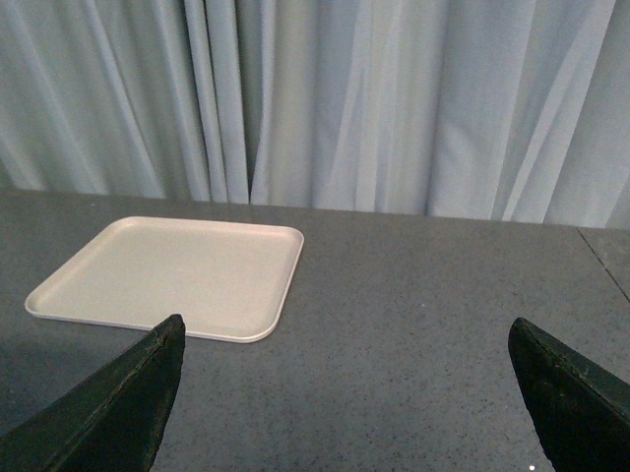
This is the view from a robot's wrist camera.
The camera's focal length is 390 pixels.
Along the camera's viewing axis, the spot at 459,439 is 315 mm out.
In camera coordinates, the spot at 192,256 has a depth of 541 mm.
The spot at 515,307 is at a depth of 443 mm.
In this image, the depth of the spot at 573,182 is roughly 546 mm.
